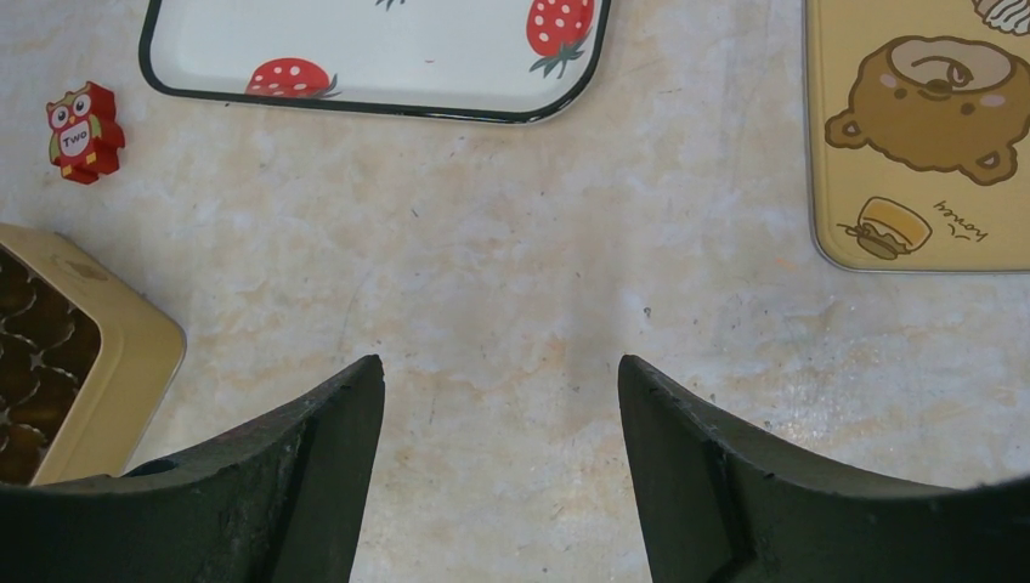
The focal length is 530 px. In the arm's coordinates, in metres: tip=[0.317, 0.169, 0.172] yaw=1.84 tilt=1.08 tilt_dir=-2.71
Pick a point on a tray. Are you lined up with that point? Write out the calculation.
Tray: pixel (487, 60)
Going straight down, the gripper lands at: (584, 381)
Error right in the image ~ -0.055 m
Error up in the image ~ 0.201 m
Image right, in the arm's axes = (cos(yaw), sin(yaw)) = (cos(1.84), sin(1.84)) = (-0.266, 0.964)
Image up, in the arm's axes = (-sin(yaw), cos(yaw)) = (-0.964, -0.266)
Move = error right * image right + error up * image up = -0.055 * (-0.266, 0.964) + 0.201 * (-0.964, -0.266) = (-0.179, -0.106) m
Target = tip + move = (0.317, 0.169) + (-0.179, -0.106) = (0.138, 0.063) m
Distance to move = sqrt((-0.179)**2 + (-0.106)**2) = 0.208 m
Lined up (within 0.02 m)? 0.208 >= 0.02, so no
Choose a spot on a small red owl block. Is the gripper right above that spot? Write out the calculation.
Small red owl block: pixel (88, 139)
Going straight down, the gripper lands at: (584, 381)
Error right in the image ~ -0.372 m
Error up in the image ~ 0.185 m
Image right, in the arm's axes = (cos(yaw), sin(yaw)) = (cos(1.84), sin(1.84)) = (-0.266, 0.964)
Image up, in the arm's axes = (-sin(yaw), cos(yaw)) = (-0.964, -0.266)
Move = error right * image right + error up * image up = -0.372 * (-0.266, 0.964) + 0.185 * (-0.964, -0.266) = (-0.079, -0.408) m
Target = tip + move = (0.317, 0.169) + (-0.079, -0.408) = (0.238, -0.239) m
Distance to move = sqrt((-0.079)**2 + (-0.408)**2) = 0.416 m
Lined up (within 0.02 m)? 0.416 >= 0.02, so no
